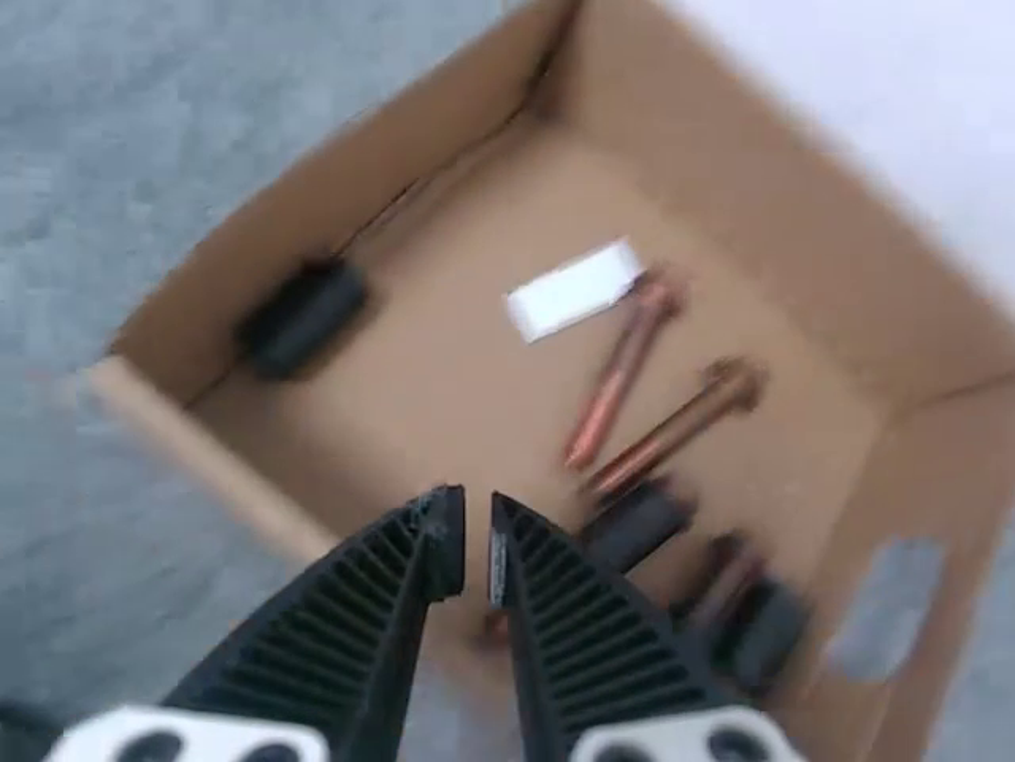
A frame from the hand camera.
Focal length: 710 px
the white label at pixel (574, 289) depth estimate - 10 inches
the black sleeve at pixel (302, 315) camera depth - 8 inches
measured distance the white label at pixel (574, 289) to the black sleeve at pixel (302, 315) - 4 inches
